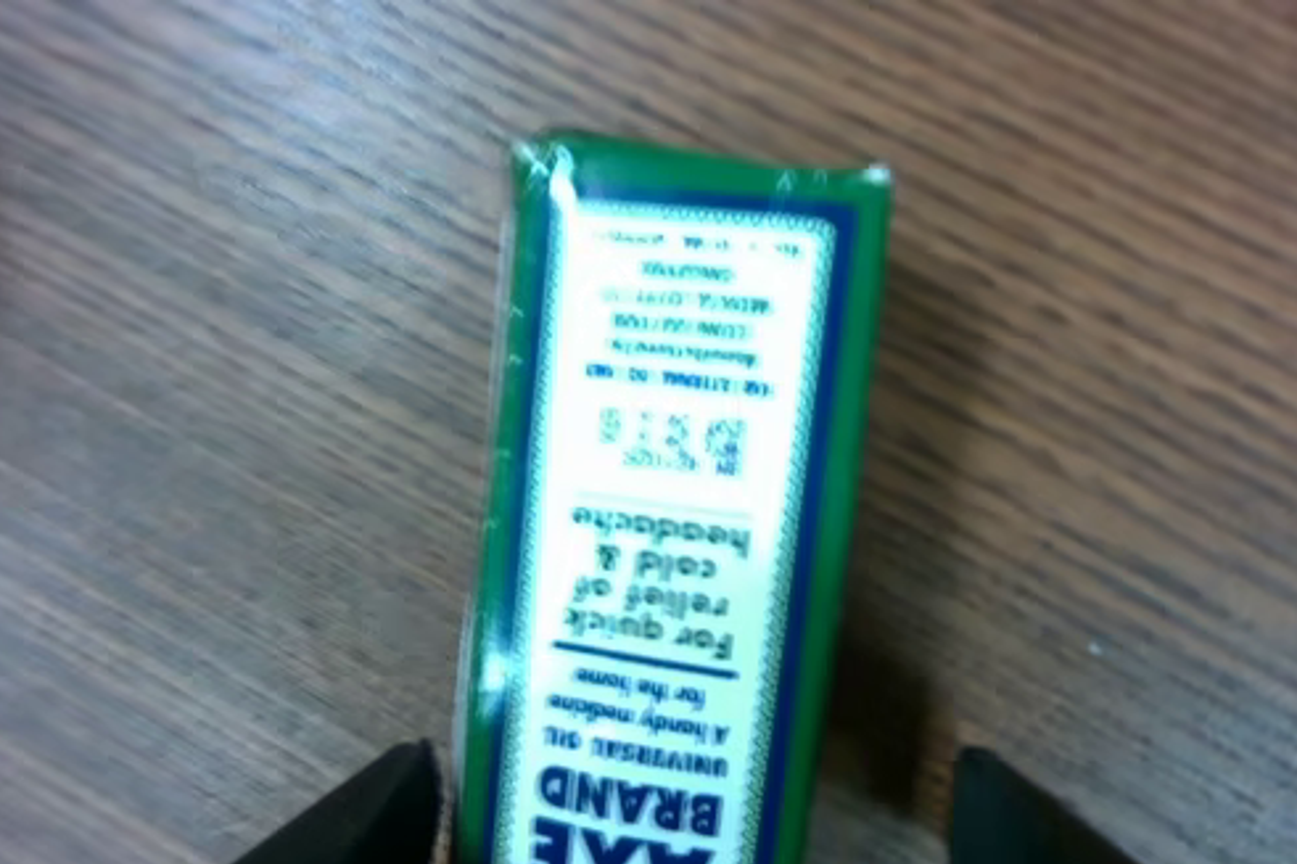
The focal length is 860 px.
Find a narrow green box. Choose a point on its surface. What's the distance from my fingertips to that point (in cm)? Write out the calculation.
Where the fingertips would meet: at (689, 788), depth ≈ 9.5 cm
Narrow green box: at (696, 262), depth ≈ 7.1 cm
Forward = object depth - fingertip depth = 7.1 - 9.5 = -2.4 cm
Right of the fingertips ≈ 0.1 cm
Down from the fingertips ≈ -5.2 cm
Straight-line distance = √(forward² + right² + down²) = √((-2.4)² + 0.1² + (-5.2)²) = 5.7 cm
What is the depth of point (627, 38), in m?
0.097
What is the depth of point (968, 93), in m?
0.093
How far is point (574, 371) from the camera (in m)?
0.073
